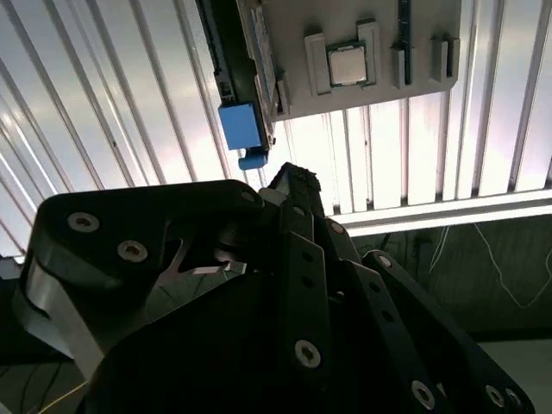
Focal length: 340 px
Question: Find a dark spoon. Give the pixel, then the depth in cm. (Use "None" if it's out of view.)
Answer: None

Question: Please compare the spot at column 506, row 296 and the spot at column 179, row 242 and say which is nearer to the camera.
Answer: the spot at column 179, row 242

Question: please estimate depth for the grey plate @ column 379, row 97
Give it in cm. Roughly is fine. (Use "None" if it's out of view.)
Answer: 34 cm

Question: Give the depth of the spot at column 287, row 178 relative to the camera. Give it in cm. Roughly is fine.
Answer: 15 cm

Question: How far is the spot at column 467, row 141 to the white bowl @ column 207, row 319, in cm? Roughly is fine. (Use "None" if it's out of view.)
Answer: None

